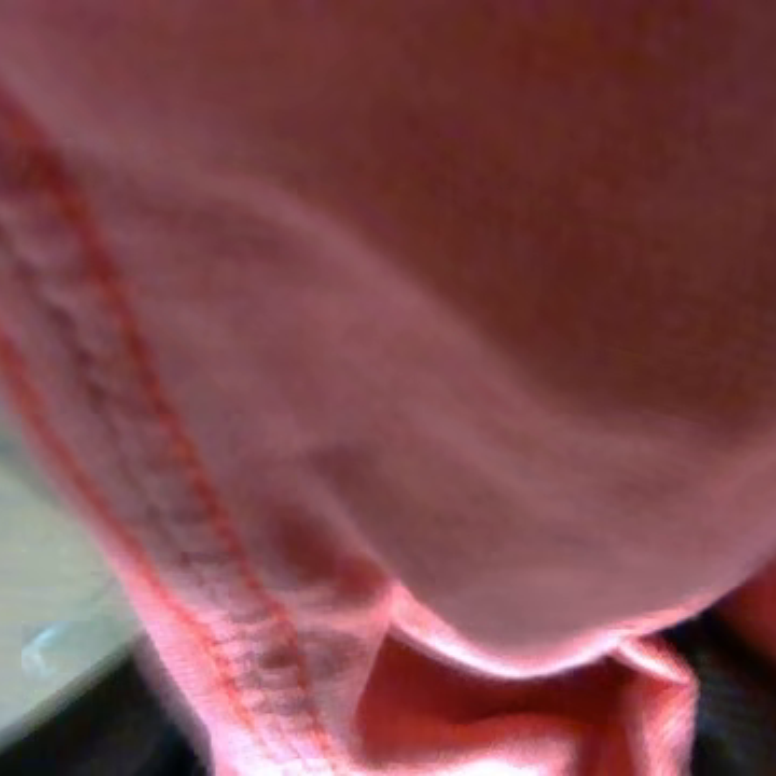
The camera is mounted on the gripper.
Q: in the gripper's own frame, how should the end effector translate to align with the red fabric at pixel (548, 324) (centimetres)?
Right by 1.0 centimetres / up by 5.2 centimetres

